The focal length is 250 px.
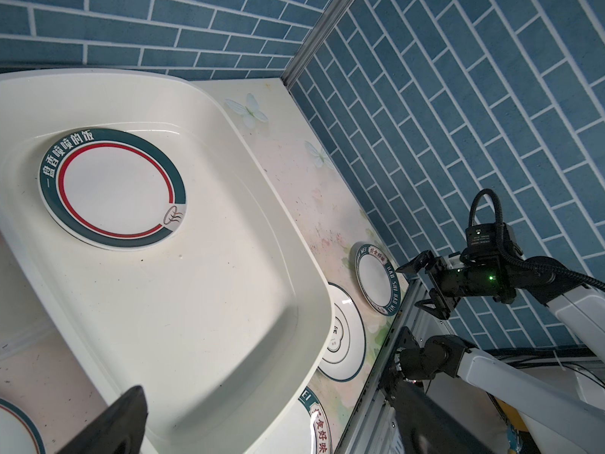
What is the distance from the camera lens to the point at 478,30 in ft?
2.036

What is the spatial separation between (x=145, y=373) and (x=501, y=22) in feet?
2.814

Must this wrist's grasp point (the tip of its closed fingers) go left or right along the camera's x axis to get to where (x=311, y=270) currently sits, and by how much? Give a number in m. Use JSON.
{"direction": "right", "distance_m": 0.026}

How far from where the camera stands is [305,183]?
26.39 inches

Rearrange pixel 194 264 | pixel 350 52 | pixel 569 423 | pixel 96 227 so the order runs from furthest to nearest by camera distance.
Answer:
pixel 350 52 > pixel 569 423 > pixel 194 264 > pixel 96 227

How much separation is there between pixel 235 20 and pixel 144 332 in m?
0.566

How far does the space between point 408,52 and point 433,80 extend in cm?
8.7

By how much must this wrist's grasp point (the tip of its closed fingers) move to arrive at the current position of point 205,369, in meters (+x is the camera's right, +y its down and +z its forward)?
(-0.121, 0.126, 0.234)

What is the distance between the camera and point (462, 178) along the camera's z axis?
719 mm

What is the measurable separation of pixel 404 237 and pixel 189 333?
711mm

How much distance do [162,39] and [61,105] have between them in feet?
0.757

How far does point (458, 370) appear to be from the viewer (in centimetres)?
49.8

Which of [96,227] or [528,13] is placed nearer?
[96,227]

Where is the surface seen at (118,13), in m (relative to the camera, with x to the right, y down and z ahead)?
(-0.271, -0.291, 0.365)

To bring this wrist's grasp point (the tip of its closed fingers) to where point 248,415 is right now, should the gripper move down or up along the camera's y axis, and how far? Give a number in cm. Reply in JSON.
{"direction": "down", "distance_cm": 16.3}

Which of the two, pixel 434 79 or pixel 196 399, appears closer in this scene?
pixel 196 399

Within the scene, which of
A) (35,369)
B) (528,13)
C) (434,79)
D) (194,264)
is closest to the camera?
(35,369)

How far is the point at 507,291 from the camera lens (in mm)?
488

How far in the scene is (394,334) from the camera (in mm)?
667

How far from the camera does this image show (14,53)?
0.310 m

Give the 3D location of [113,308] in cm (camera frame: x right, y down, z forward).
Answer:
(-23.4, 9.4, 28.0)

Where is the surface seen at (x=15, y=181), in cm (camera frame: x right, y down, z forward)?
(-33.8, -5.2, 26.2)

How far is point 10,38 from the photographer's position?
29.7 cm

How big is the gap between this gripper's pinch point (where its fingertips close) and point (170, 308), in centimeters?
29.4

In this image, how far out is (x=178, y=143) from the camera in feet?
1.439

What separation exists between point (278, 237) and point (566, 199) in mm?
637

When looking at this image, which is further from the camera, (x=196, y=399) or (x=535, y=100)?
(x=535, y=100)
